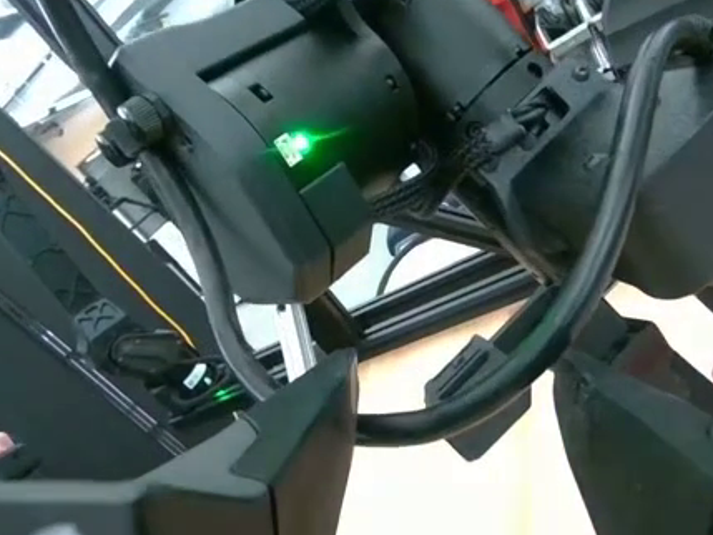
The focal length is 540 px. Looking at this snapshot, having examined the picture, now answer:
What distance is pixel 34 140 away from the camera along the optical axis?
2186mm

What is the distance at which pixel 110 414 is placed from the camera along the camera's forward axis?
7.031ft

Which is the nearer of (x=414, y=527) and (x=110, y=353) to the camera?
(x=414, y=527)

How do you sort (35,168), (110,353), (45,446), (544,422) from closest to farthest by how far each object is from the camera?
(544,422) → (110,353) → (45,446) → (35,168)

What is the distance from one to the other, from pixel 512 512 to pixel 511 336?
153 mm

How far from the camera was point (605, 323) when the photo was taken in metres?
0.166

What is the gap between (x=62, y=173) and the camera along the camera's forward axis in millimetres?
2217

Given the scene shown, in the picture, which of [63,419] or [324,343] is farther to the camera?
[63,419]

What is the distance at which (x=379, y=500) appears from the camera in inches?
13.93

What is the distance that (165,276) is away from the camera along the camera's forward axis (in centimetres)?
237.7

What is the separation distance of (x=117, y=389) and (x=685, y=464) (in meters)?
2.377

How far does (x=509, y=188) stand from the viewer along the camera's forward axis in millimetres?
144

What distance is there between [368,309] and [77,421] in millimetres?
1926

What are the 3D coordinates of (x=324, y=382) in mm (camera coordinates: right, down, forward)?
(-5, 19, 87)

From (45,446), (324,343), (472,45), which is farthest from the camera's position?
(45,446)

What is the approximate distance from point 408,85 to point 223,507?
5.08 inches

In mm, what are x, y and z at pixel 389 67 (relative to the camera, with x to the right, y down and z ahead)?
(9, -55, 148)

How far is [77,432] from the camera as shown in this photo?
205.1cm

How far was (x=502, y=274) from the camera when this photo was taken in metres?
0.441

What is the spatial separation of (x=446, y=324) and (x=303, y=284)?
0.341 m

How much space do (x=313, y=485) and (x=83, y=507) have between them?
4.4 cm

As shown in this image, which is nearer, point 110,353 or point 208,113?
point 208,113

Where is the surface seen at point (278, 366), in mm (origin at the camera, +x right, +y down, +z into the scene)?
(-84, 108, 592)
